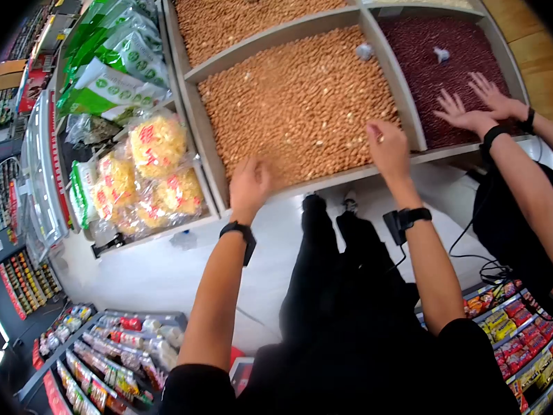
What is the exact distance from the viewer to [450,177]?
0.547 meters

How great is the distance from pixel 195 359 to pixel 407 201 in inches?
16.04

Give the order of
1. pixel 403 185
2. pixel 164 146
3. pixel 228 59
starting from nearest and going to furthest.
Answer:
pixel 403 185, pixel 164 146, pixel 228 59

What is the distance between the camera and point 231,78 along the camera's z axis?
489mm

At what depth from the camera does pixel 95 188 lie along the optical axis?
504 millimetres

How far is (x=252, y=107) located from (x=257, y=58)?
0.141m

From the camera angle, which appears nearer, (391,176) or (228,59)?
(391,176)

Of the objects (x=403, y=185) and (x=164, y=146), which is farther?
(x=164, y=146)

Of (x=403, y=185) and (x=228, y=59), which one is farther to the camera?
(x=228, y=59)

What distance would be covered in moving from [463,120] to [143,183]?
81.8 centimetres

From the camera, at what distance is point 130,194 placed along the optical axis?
0.468 metres

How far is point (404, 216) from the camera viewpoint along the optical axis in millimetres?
327

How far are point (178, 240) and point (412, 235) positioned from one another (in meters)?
0.949

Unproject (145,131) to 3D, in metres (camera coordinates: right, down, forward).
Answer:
(-0.283, -0.167, 0.379)

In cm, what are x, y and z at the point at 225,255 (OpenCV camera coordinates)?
(-7.8, 7.2, 31.3)

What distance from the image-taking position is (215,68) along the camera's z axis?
1.552 feet

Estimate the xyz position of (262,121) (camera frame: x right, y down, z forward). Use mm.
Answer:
(-36, -217, 510)

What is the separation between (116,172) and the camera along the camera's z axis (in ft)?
1.473

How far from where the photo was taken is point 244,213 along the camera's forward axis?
43.4 centimetres

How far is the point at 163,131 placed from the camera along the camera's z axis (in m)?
0.392

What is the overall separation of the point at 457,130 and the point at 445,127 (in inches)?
1.41

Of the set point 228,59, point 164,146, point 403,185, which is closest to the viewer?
point 403,185

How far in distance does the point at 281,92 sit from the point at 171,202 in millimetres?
401
